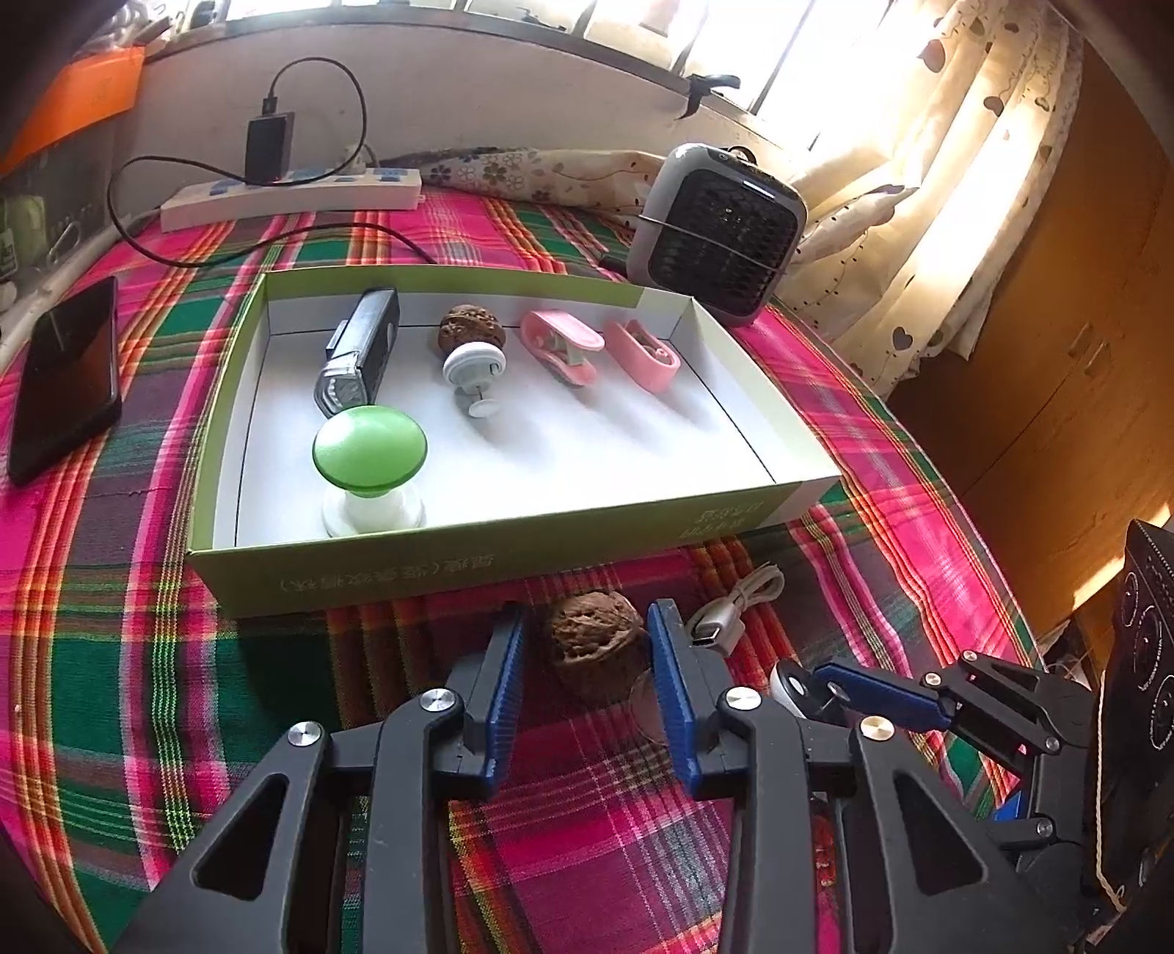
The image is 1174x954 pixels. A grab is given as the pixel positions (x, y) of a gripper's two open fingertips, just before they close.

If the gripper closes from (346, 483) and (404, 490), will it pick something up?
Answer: No

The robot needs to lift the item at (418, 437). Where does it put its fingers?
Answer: [[290, 504], [456, 491]]

